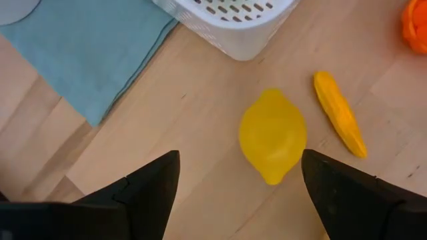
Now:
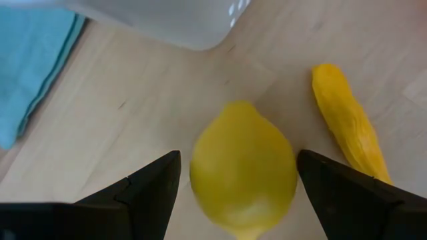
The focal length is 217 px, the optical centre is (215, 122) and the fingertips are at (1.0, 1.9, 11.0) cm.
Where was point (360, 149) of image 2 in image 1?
[345, 123]
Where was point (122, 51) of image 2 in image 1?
[187, 60]
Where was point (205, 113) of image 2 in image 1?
[243, 101]
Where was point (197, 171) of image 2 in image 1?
[244, 134]
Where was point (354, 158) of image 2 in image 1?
[341, 129]
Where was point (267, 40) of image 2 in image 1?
[285, 56]
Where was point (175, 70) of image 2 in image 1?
[223, 74]
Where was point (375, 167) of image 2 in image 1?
[356, 137]
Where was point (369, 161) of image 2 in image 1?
[350, 131]
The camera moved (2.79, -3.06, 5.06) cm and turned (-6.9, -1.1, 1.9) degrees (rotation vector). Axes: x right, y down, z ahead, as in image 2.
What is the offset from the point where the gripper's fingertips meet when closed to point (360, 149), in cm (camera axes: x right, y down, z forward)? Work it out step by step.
Match in image 1: (345, 123)
Lens distortion: small
Corrected for the turn = (345, 123) rotated by (6.9, 1.1, -1.9) degrees = (351, 92)
Disparity in y = 92 - 149 = -57 px
Pixels from centre = 92 - 122 = -30 px
Depth = (focal length * move down - pixels from centre * move ahead) / disparity = (217 * (-3.06) - (-30) * 5.06) / (-57) = (-664.02 - (-151.8)) / (-57) = -512.22 / (-57) = 9.0 cm
Right of the camera = (x - centre x) * depth / focal length = (360 - 215) * 9.0 / 217 = 6.0 cm
Down from the camera = (y - centre y) * depth / focal length = (149 - 122) * 9.0 / 217 = 1.1 cm
Offset = (right, down, depth) - fingertips = (6.0, 1.1, 9.0) - (1.0, 1.9, 11.0) = (5.0, -0.8, -2.0) cm
Between the fingers? no
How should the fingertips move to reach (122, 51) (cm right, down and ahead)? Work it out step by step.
Match in image 1: (187, 60)
Lens distortion: small
Corrected for the turn = (187, 60) rotated by (6.9, 1.1, -1.9) degrees = (188, 32)
Disparity in x = 188 - 122 = 66 px
Pixels from centre = 188 - 215 = -27 px
Depth = (focal length * move right - pixels from centre * move ahead) / disparity = (217 * 2.79 - (-27) * 5.06) / 66 = (605.43 - (-136.62)) / 66 = 742.05 / 66 = 11.2 cm
Right of the camera = (x - centre x) * depth / focal length = (122 - 215) * 11.2 / 217 = -4.8 cm
Down from the camera = (y - centre y) * depth / focal length = (51 - 122) * 11.2 / 217 = -3.7 cm
Offset = (right, down, depth) - fingertips = (-4.8, -3.7, 11.2) - (1.0, 1.9, 11.0) = (-5.8, -5.6, 0.2) cm
Between the fingers? no
